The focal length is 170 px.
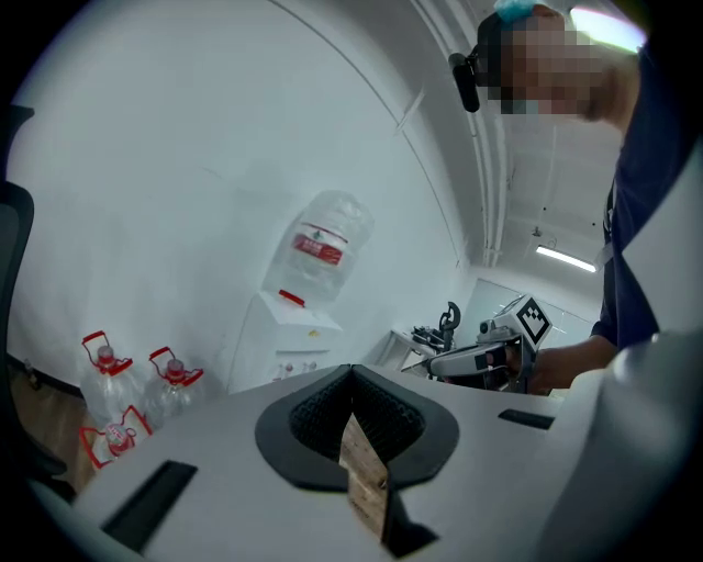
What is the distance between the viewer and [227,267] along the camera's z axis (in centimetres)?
55.7

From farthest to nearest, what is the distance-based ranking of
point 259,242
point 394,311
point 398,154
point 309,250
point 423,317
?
point 423,317, point 394,311, point 398,154, point 259,242, point 309,250

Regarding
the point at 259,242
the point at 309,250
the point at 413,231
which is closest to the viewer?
the point at 309,250

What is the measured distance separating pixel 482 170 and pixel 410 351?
2319 millimetres

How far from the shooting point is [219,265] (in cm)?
53.2

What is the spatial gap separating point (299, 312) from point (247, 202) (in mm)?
460

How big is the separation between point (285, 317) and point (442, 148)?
2.044 m

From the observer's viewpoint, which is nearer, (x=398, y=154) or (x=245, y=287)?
(x=245, y=287)

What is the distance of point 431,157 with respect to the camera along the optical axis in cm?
121.8

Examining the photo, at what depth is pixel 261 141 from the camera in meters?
0.476

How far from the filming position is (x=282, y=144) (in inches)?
20.88

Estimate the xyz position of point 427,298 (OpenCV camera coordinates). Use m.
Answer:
(0.995, 0.209, 2.001)

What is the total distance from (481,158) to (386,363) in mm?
2405

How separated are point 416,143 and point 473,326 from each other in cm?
353.8

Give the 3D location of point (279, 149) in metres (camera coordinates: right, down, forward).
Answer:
(-0.283, -0.532, 0.533)

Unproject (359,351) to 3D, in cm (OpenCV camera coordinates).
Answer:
(8.2, 59.6, 134.0)

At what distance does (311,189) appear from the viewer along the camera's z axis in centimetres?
68.0

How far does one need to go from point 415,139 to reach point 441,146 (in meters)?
0.542

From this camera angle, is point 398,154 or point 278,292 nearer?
point 278,292

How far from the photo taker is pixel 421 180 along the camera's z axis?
1211mm

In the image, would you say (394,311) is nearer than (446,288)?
Yes

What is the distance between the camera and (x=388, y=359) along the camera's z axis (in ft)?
5.578

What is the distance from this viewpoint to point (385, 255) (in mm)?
1168
